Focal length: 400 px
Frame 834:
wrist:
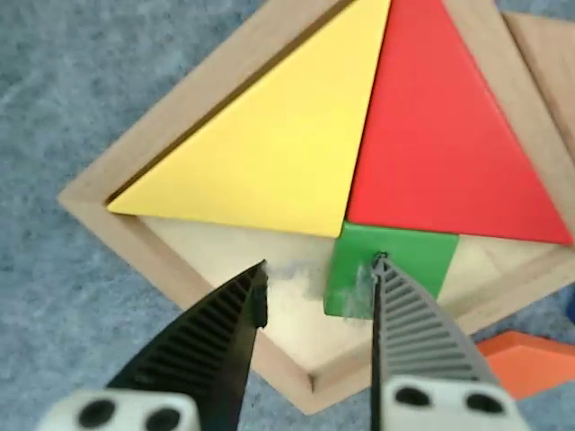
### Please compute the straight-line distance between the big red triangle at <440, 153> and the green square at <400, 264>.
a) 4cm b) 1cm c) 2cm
a

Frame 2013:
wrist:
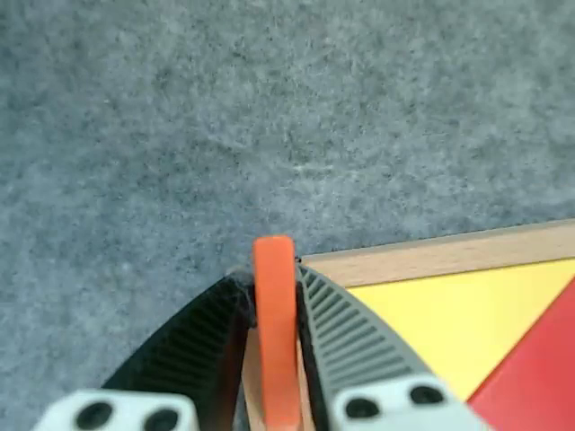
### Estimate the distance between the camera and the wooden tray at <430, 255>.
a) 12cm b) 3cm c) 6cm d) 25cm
a

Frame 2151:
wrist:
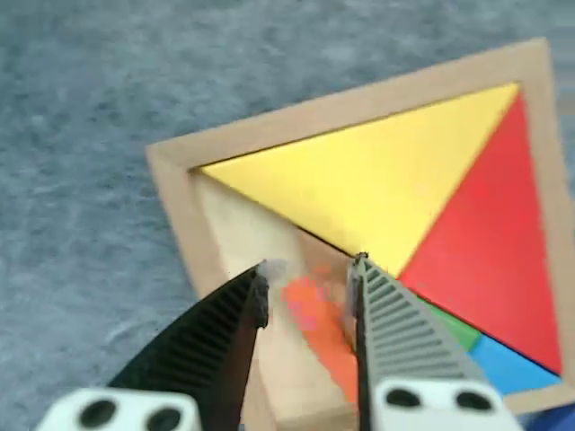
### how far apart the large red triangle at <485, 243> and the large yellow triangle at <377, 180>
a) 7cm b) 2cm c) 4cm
c

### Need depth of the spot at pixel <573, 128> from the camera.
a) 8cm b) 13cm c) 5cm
b

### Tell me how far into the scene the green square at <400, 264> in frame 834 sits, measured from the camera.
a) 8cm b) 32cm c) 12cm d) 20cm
c

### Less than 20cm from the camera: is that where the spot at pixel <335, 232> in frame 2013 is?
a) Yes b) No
a

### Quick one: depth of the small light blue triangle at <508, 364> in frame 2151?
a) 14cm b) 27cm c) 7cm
a

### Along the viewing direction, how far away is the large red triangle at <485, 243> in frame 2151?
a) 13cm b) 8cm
a

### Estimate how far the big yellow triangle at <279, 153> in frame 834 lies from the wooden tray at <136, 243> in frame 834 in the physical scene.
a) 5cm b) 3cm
a

